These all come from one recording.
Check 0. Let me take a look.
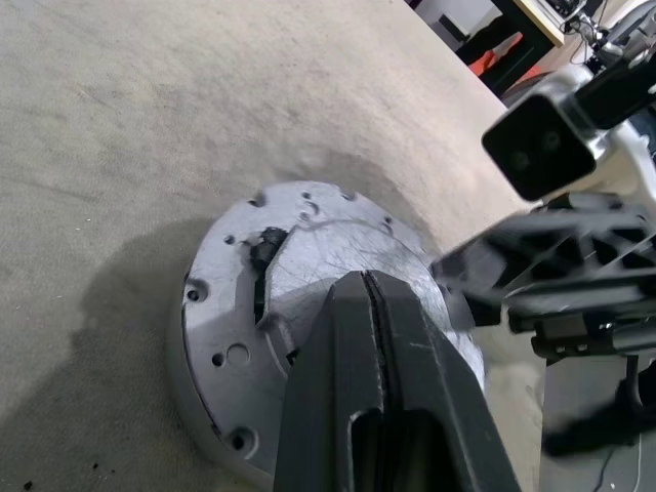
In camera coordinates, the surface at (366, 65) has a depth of 13.0 inches.
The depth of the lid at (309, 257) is 4.3 inches.
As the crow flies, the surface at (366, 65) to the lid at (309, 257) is 10.7 inches.
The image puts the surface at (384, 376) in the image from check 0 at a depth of 2.4 inches.
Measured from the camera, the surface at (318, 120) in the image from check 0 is 9.4 inches away.
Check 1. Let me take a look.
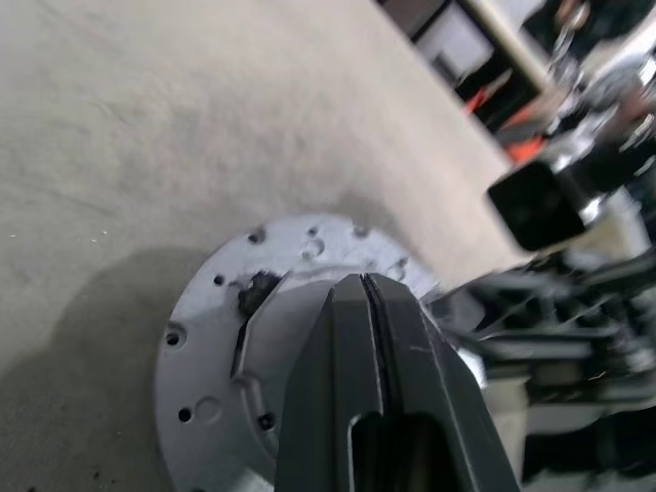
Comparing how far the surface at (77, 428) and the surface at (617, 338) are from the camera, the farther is the surface at (617, 338).
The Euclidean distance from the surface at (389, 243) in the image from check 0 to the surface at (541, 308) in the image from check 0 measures 1.8 inches.
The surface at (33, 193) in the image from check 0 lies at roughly 4.6 inches from the camera.
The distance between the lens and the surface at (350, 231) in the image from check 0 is 4.9 inches.
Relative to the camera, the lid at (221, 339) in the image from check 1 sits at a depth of 3.8 inches.
